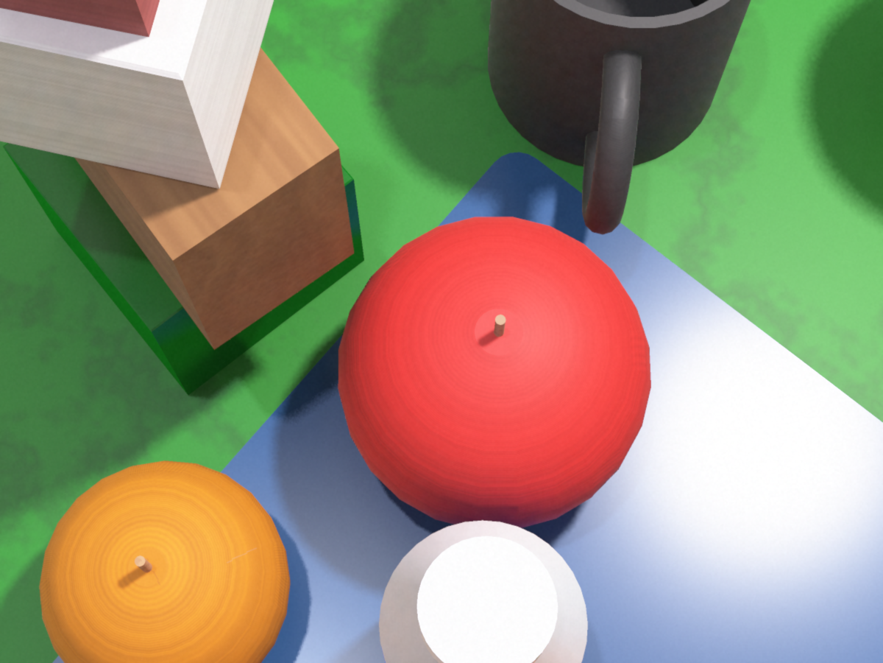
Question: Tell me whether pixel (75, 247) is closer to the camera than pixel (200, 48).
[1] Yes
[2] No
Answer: 2

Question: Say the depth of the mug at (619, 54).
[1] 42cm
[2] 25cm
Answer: 1

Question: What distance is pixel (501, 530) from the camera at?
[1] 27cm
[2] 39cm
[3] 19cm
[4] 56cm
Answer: 2

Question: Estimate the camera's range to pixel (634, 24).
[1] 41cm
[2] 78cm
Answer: 1

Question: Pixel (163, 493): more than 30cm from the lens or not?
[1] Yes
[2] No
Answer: 1

